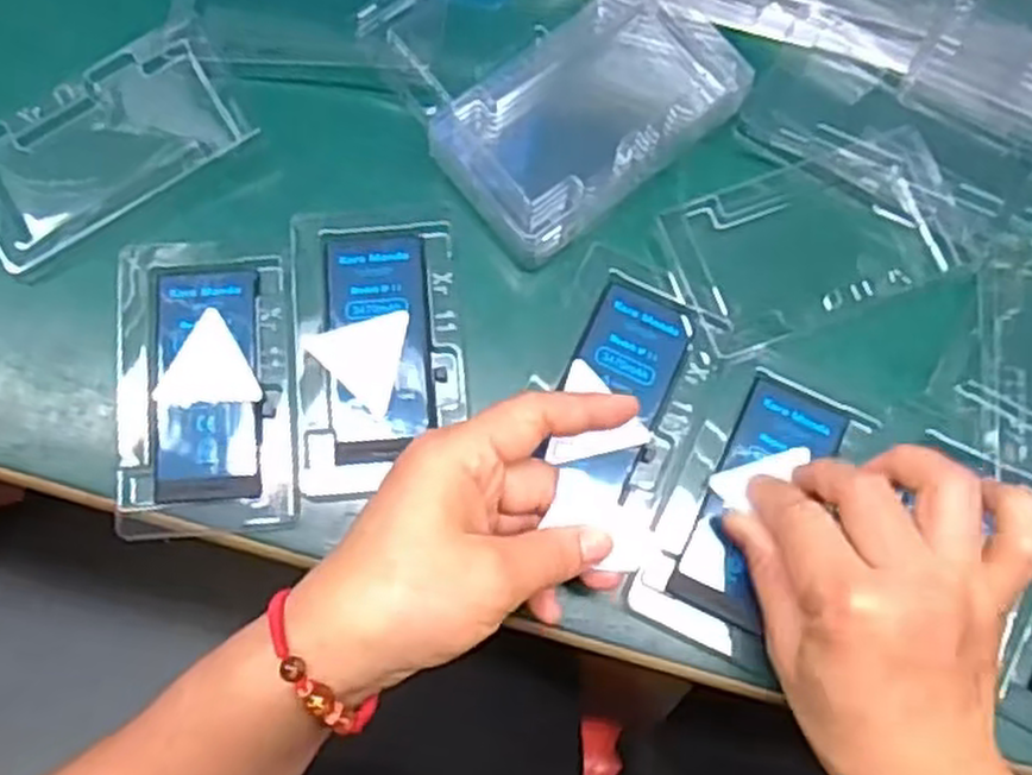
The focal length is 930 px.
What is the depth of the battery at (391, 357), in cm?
40.3
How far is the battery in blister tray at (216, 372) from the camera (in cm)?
39.6
